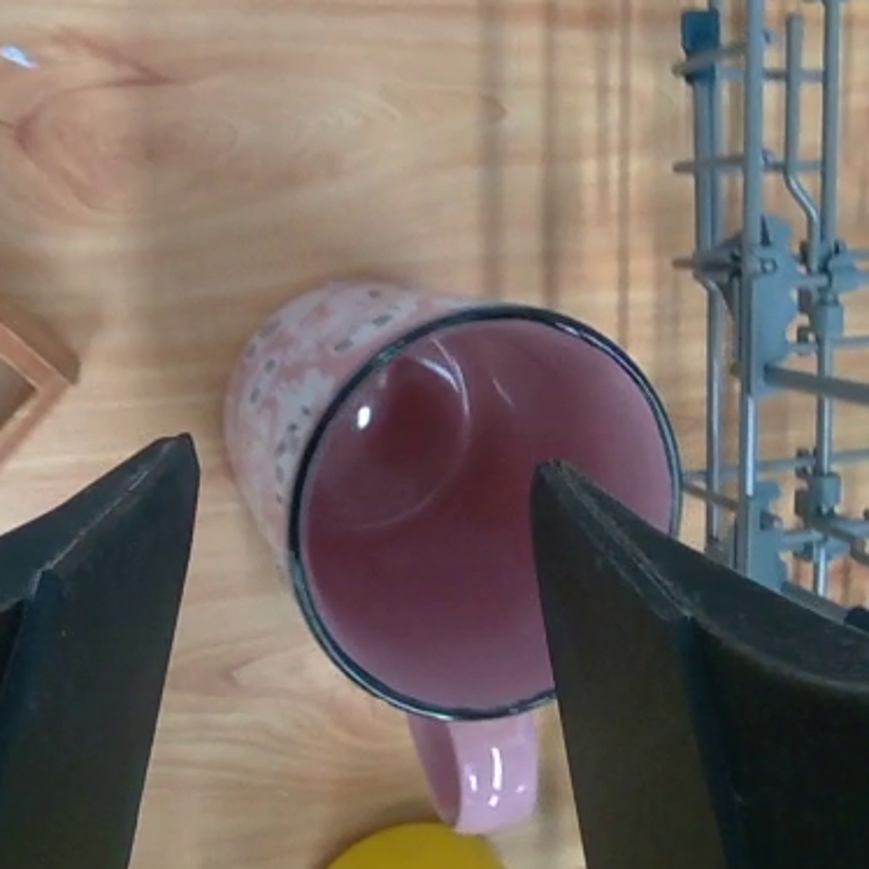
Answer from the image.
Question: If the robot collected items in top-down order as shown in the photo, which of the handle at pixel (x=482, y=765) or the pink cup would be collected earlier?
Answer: the pink cup

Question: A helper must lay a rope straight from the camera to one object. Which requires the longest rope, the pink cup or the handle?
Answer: the pink cup

